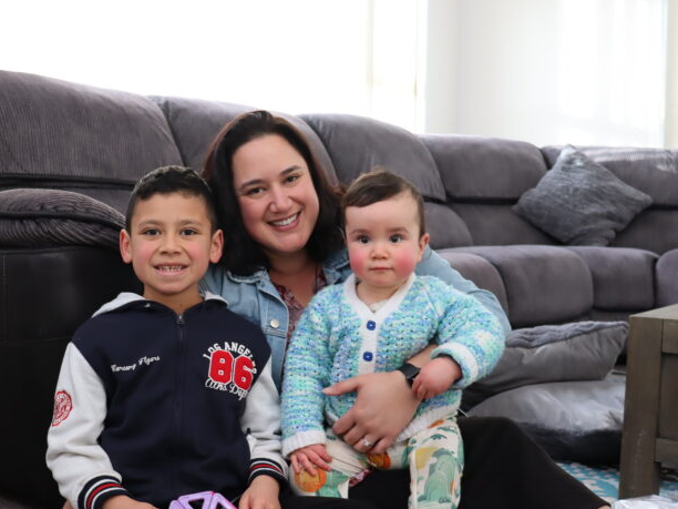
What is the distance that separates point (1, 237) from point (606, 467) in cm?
141

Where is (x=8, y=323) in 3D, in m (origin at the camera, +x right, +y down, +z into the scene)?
(-0.54, 0.11, 1.37)

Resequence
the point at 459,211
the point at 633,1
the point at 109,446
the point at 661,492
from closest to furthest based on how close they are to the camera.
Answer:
the point at 109,446
the point at 661,492
the point at 459,211
the point at 633,1

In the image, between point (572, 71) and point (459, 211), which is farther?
point (572, 71)

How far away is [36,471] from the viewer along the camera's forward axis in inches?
55.8

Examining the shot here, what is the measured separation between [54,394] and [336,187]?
23.6 inches

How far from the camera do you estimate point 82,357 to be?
120 centimetres

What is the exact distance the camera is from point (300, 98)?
445cm

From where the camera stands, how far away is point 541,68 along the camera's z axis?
5694mm

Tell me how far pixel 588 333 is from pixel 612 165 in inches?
87.5

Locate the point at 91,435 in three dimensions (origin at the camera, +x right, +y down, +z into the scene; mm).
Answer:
(-346, 253, 1172)

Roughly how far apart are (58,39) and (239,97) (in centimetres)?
111

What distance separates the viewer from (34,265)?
133cm

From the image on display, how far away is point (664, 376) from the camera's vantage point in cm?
170

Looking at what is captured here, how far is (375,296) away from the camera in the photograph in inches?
52.6

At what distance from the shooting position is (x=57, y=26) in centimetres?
302

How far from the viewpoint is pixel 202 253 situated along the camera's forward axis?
4.22ft

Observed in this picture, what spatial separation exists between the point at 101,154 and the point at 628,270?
2348 mm

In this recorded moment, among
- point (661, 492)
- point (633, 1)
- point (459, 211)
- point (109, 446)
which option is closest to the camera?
point (109, 446)

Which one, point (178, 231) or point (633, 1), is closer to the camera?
point (178, 231)

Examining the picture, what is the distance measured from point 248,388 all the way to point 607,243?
10.1 feet

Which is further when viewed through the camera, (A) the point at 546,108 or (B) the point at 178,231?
(A) the point at 546,108

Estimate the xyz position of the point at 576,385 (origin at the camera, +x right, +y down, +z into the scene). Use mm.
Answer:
(571, 317, 2140)
